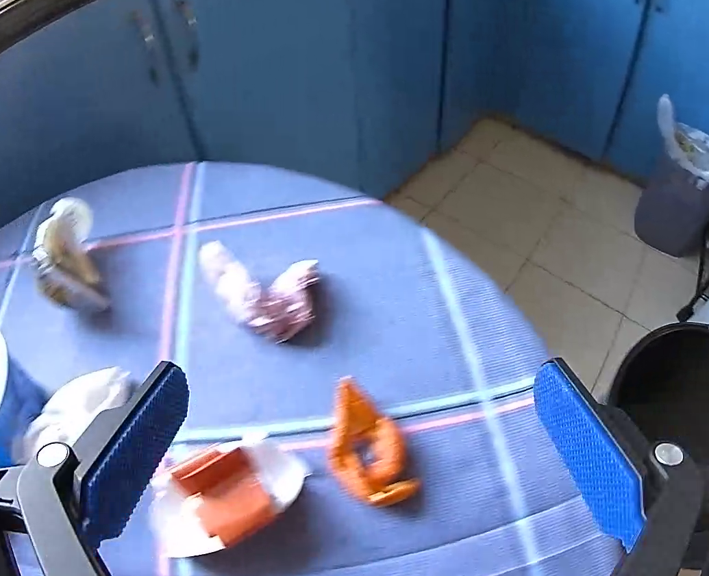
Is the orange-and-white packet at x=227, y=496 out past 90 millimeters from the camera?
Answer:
Yep
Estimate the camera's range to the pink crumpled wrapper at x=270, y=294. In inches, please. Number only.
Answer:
8.9
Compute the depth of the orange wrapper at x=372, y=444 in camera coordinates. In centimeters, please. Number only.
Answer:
19.4
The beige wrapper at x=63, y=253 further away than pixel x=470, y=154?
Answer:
Nope
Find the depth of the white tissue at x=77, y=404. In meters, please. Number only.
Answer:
0.188
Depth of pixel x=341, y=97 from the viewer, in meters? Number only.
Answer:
0.774
